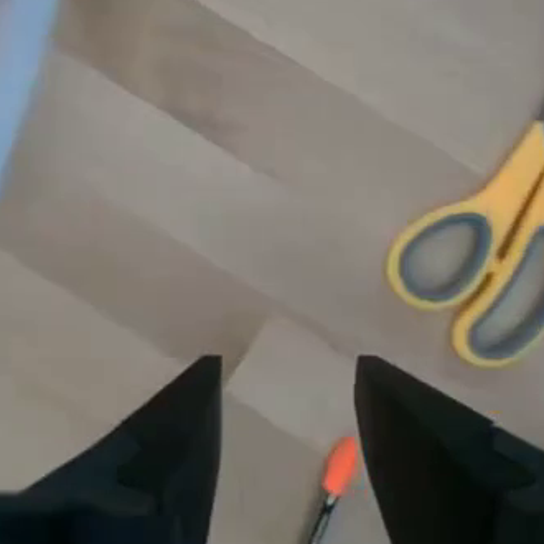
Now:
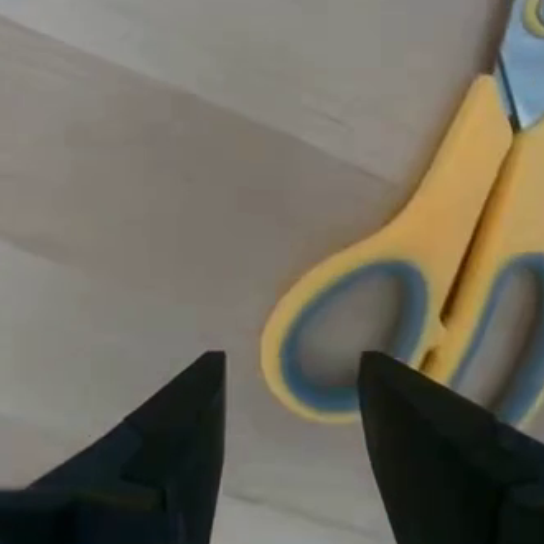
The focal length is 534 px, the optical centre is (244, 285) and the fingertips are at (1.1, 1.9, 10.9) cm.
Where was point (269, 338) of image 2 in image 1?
[394, 254]
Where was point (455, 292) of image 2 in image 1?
[509, 241]
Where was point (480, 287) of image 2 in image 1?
[522, 240]
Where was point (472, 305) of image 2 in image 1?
[517, 251]
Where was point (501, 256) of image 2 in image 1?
[536, 223]
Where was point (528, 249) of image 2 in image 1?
out of view
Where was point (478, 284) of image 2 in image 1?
[522, 238]
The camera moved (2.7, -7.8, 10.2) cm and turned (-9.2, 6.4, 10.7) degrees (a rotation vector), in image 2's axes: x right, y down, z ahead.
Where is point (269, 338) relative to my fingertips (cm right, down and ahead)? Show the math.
Match in image 1: (394, 254)
Lens distortion: small
Corrected for the turn = (394, 254) rotated by (9.2, -6.4, -10.7) degrees = (318, 146)
Parallax in y = 146 - 338 = -192 px
Pixels from centre = 146 - 285 = -139 px
Depth = (focal length * move down - pixels from centre * move ahead) / parallax = (534 * (-7.8) - (-139) * 10.2) / (-192) = (-4165.2 - (-1417.8)) / (-192) = -2747.4 / (-192) = 14.3 cm
Right of the camera = (x - centre x) * depth / focal length = (269 - 244) * 14.3 / 534 = 0.7 cm
Down from the camera = (y - centre y) * depth / focal length = (338 - 285) * 14.3 / 534 = 1.4 cm
Offset = (right, down, depth) - fingertips = (0.7, 1.4, 14.3) - (1.1, 1.9, 10.9) = (-0.4, -0.5, 3.4) cm
Is that point where the fingertips would close? no
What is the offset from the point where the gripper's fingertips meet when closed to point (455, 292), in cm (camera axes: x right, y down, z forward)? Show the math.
Match in image 1: (509, 241)
Lens distortion: small
Corrected for the turn = (509, 241) rotated by (9.2, -6.4, -10.7) degrees = (426, 114)
Parallax in y = 114 - 292 = -178 px
Pixels from centre = 114 - 285 = -171 px
Depth = (focal length * move down - pixels from centre * move ahead) / parallax = (534 * (-7.8) - (-171) * 10.2) / (-178) = (-4165.2 - (-1744.2)) / (-178) = -2421 / (-178) = 13.6 cm
Right of the camera = (x - centre x) * depth / focal length = (455 - 244) * 13.6 / 534 = 5.4 cm
Down from the camera = (y - centre y) * depth / focal length = (292 - 285) * 13.6 / 534 = 0.2 cm
Offset = (right, down, depth) - fingertips = (5.4, 0.2, 13.6) - (1.1, 1.9, 10.9) = (4.3, -1.7, 2.7) cm
Is that point where the fingertips would close? no
